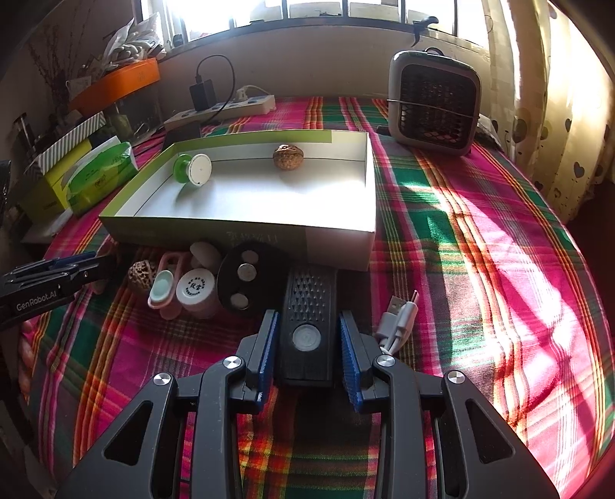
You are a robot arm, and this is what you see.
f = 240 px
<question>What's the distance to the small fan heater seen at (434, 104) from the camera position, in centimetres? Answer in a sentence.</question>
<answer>The camera is 20.4 centimetres from the small fan heater seen at (434, 104).</answer>
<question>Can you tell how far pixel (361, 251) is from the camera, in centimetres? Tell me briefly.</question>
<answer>Roughly 13.2 centimetres from the viewpoint.</answer>
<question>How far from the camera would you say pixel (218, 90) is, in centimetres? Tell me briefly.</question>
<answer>Estimated at 47.9 centimetres.</answer>
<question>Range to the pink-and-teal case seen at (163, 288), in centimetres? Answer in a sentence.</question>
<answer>The depth is 12.4 centimetres.</answer>
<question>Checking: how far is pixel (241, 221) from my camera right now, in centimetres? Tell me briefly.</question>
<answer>Somewhere near 13.1 centimetres.</answer>
